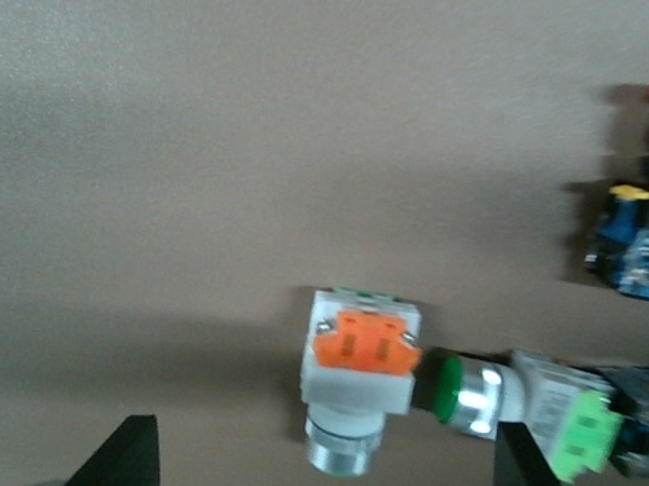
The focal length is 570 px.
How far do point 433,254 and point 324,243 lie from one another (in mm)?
41

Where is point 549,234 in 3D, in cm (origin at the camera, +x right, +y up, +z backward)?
(8.5, 0.3, -21.2)

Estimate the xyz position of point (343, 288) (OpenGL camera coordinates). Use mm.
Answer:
(7, -17, -214)

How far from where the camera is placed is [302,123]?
201mm

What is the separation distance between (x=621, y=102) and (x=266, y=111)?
12.9 cm

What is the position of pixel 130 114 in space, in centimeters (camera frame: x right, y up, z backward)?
(-6.6, 4.4, -19.9)

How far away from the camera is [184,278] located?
212mm

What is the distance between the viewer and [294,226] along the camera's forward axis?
0.209 m

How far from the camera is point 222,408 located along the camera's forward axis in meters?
0.223

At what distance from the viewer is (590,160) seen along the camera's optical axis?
0.677ft

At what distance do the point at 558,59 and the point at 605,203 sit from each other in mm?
56

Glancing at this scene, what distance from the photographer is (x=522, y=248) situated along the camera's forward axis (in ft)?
0.699

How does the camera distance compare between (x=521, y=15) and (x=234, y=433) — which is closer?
(x=521, y=15)

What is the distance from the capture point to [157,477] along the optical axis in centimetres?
15.6

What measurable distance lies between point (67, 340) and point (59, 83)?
9.1 cm

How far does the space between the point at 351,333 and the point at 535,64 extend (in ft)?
0.378

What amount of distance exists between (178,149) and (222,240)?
0.035 metres

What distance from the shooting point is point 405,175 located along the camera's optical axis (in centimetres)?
20.6

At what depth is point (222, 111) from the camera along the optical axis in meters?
0.200

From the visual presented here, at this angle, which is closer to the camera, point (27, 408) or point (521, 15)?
point (521, 15)
